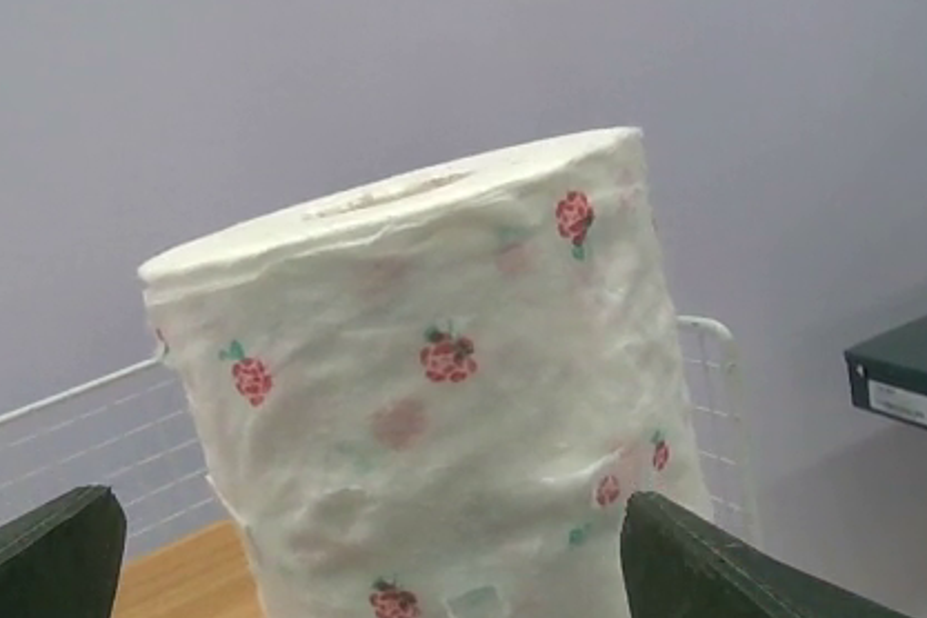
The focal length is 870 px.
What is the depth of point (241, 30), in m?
0.518
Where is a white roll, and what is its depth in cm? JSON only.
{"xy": [427, 361], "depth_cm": 14.3}
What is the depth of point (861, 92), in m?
0.639
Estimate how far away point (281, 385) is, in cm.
14.9
